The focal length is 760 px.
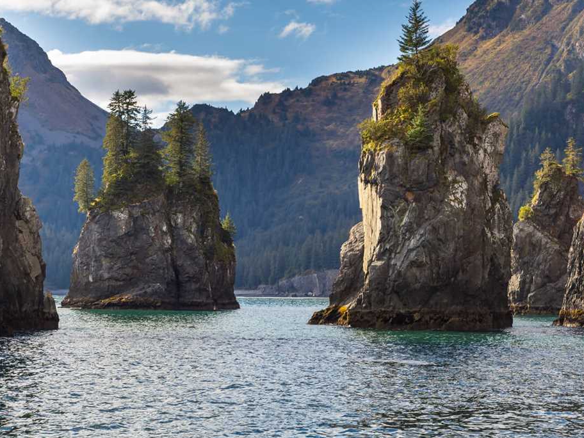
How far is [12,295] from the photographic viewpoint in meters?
70.4

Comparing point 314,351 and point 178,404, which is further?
point 314,351

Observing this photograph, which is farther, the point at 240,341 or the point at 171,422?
the point at 240,341

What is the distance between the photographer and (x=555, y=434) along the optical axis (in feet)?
95.1

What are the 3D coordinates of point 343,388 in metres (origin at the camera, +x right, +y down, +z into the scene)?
(2.72, 8.94, 40.52)

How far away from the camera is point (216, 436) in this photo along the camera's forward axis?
28.8 m

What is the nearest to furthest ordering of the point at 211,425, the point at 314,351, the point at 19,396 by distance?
the point at 211,425 < the point at 19,396 < the point at 314,351

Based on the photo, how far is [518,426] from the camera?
30427 millimetres

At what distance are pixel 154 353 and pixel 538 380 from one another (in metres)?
28.9

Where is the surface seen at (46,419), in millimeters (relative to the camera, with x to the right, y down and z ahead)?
(-9947, 8101, 31160)

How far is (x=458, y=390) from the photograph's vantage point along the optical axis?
130 ft

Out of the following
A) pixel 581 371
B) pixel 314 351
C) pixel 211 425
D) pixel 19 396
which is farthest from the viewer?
pixel 314 351

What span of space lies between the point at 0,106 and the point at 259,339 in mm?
33069

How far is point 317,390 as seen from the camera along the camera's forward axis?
1577 inches

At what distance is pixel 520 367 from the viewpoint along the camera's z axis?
49423 millimetres

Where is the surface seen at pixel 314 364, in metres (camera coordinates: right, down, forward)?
(1.52, 9.73, 51.23)

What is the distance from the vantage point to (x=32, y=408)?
33341mm

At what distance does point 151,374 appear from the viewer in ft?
150

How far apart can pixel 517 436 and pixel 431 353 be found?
29.3 meters

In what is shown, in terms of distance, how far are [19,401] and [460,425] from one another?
64.4 ft

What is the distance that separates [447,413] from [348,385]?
9.02 m

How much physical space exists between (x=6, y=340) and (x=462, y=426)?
44.0 metres

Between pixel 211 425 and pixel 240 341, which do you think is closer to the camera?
pixel 211 425
